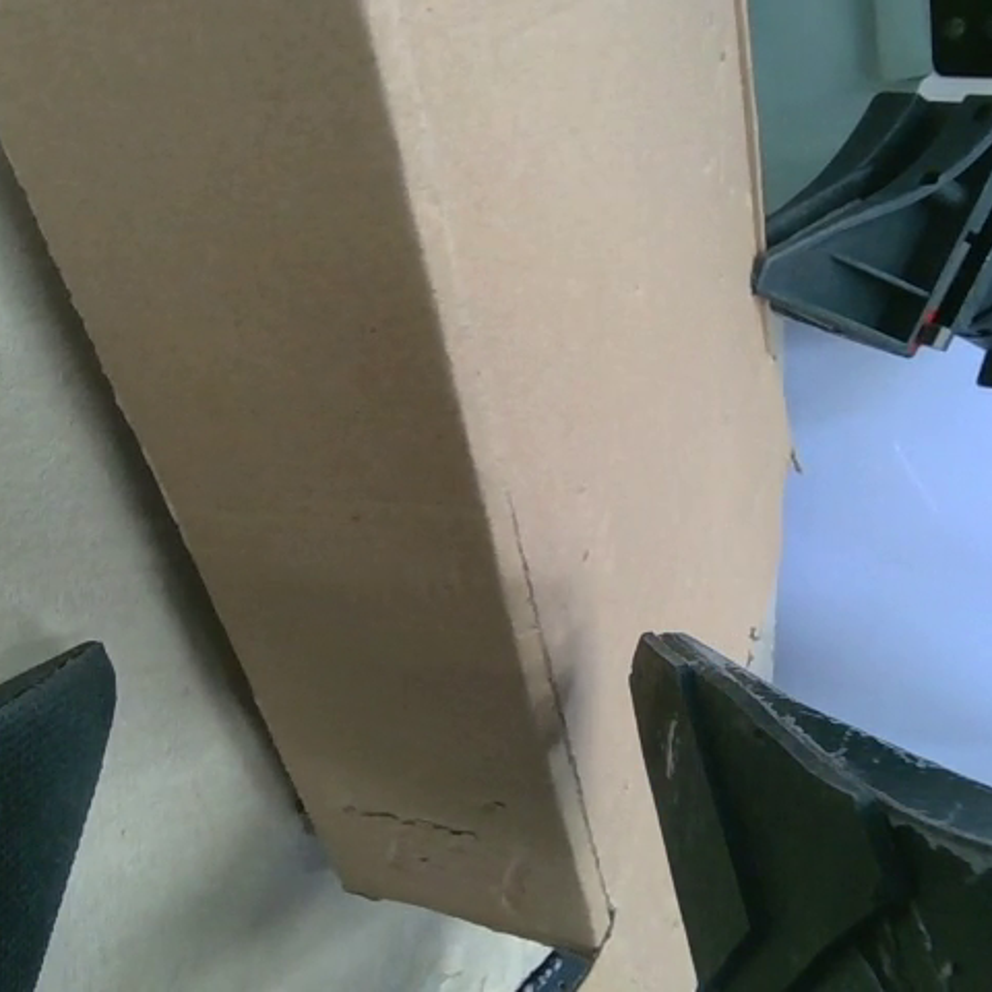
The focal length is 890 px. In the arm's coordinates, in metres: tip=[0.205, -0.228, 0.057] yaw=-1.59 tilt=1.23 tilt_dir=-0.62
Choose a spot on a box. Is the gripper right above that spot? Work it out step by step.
Box: at (397, 215)
Going straight down, the gripper lands at: (385, 649)
Gap right in the image ~ -0.039 m
Gap up in the image ~ 0.055 m
Image right, in the arm's axes = (cos(yaw), sin(yaw)) = (cos(-1.59), sin(-1.59)) = (-0.019, -1.000)
Image up, in the arm's axes = (-sin(yaw), cos(yaw)) = (1.000, -0.019)
Move = gap right * image right + gap up * image up = -0.039 * (-0.019, -1.000) + 0.055 * (1.000, -0.019) = (0.056, 0.038) m
Goal = tip + move = (0.205, -0.228) + (0.056, 0.038) = (0.261, -0.190) m
Length of the move = sqrt(0.056**2 + 0.038**2) = 0.068 m
Lined up (within 0.02 m)? 0.068 >= 0.02, so no
